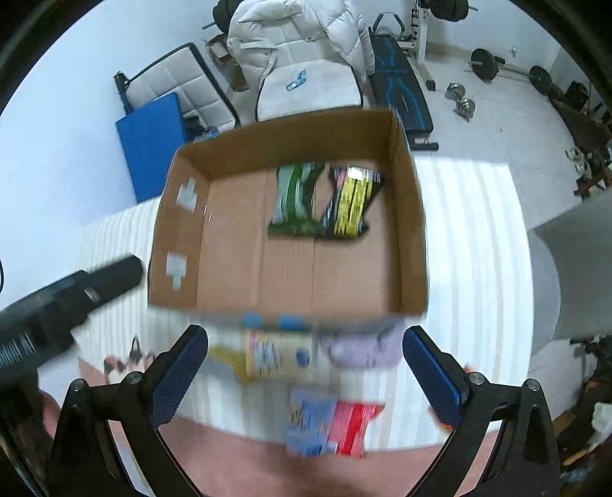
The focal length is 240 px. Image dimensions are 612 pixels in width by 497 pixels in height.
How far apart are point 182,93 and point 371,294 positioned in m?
0.954

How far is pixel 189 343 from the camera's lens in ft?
0.282

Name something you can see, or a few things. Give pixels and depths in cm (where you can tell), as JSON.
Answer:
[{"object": "black-and-yellow packet", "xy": [350, 203], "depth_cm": 30.1}, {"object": "green packet", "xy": [297, 199], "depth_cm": 30.0}, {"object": "jacket", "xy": [347, 35]}, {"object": "cardboard box", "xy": [409, 229], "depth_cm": 24.7}]

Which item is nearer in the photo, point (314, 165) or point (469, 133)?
point (314, 165)

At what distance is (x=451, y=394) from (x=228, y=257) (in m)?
0.352

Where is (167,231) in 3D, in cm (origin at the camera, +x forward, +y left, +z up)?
(30.4, 20.3, 4.2)

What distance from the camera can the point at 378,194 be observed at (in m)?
0.321

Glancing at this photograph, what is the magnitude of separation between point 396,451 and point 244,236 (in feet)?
1.388

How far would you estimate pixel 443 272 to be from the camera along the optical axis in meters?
0.292

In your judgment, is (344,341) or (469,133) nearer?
(344,341)

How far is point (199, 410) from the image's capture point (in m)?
0.335

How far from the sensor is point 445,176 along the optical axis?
312 millimetres

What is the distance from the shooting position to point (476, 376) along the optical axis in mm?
61

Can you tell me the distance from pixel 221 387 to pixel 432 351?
0.363m

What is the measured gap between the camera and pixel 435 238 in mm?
303

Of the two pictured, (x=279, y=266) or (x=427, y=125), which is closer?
(x=279, y=266)

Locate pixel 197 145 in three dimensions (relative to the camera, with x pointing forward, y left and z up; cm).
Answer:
(30.1, 16.3, 17.2)

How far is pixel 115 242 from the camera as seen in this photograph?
0.463 metres
